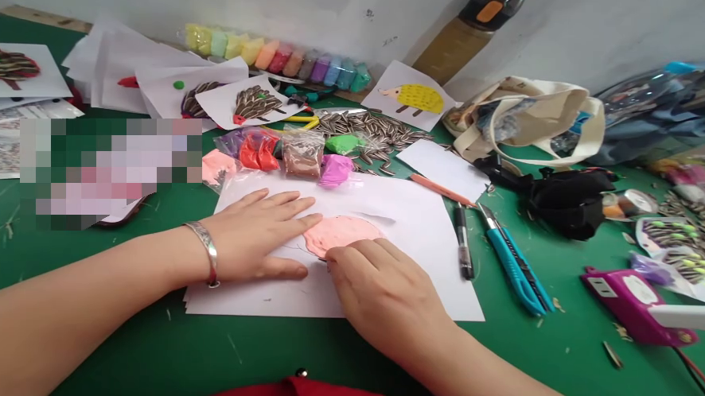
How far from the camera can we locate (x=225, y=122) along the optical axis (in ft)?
0.95

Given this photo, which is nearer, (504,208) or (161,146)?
(161,146)

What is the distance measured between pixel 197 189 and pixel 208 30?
0.32 meters

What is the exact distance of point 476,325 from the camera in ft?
1.01

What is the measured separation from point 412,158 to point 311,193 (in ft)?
0.67

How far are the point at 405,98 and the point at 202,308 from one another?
496 mm

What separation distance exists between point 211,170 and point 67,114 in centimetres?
18.2

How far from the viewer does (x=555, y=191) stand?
440 mm

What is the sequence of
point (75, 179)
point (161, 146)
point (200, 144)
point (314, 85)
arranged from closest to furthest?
point (75, 179)
point (161, 146)
point (200, 144)
point (314, 85)

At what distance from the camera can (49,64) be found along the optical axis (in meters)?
0.20

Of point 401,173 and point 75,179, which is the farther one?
point 401,173

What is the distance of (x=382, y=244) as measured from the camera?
0.803 ft

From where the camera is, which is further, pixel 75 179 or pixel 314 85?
pixel 314 85

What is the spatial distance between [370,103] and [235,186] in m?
0.34

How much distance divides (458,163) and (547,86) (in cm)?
19.4

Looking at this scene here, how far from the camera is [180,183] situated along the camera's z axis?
253 millimetres

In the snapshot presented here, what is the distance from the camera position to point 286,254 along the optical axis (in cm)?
25.0

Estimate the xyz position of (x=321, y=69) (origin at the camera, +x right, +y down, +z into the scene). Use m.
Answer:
(-0.052, -0.290, 0.389)

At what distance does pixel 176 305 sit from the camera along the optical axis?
0.631 ft

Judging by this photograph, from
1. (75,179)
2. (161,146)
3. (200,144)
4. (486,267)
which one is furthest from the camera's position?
(486,267)

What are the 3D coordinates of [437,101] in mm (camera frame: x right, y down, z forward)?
(150, -232, 463)

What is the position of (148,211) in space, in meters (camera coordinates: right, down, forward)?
(-0.201, 0.019, 0.212)

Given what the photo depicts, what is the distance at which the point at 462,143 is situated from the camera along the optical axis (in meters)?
0.46
